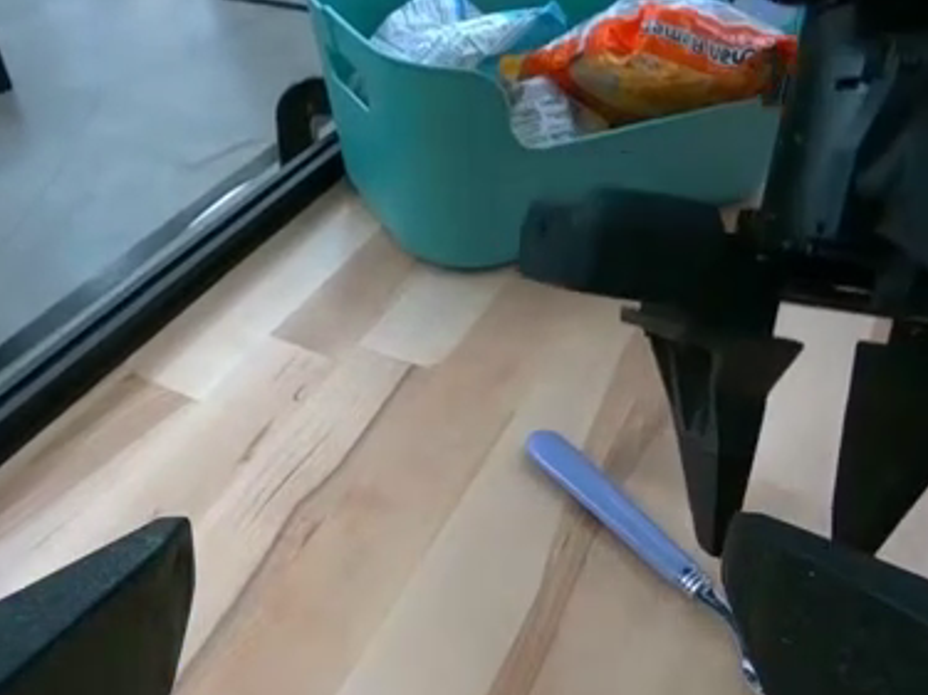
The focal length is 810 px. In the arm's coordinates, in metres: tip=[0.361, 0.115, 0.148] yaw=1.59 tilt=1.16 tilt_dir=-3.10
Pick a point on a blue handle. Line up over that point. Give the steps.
Blue handle: pixel (548, 448)
Going straight down, the gripper lands: below the picture
Error right in the picture ≈ 0.049 m
Error up in the picture ≈ 0.164 m
Picture right, in the arm's axes = (cos(yaw), sin(yaw)) = (cos(1.59), sin(1.59)) = (-0.019, 1.000)
Picture up, in the arm's axes = (-sin(yaw), cos(yaw)) = (-1.000, -0.019)
Move = error right × picture right + error up × picture up = 0.049 × (-0.019, 1.000) + 0.164 × (-1.000, -0.019) = (-0.165, 0.046) m
Target = tip + move = (0.361, 0.115) + (-0.165, 0.046) = (0.196, 0.161) m
Distance to move = √((-0.165)² + 0.046²) = 0.171 m
Already lined up (within 0.02 m)? 0.171 ≥ 0.02, so no
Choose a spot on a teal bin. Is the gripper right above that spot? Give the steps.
Teal bin: pixel (449, 179)
Going straight down, the gripper lands: below the picture
Error right in the picture ≈ 0.015 m
Error up in the picture ≈ 0.290 m
Picture right, in the arm's axes = (cos(yaw), sin(yaw)) = (cos(1.59), sin(1.59)) = (-0.019, 1.000)
Picture up, in the arm's axes = (-sin(yaw), cos(yaw)) = (-1.000, -0.019)
Move = error right × picture right + error up × picture up = 0.015 × (-0.019, 1.000) + 0.290 × (-1.000, -0.019) = (-0.290, 0.009) m
Target = tip + move = (0.361, 0.115) + (-0.290, 0.009) = (0.071, 0.124) m
Distance to move = √((-0.290)² + 0.009²) = 0.290 m
Lined up (within 0.02 m)? 0.290 ≥ 0.02, so no
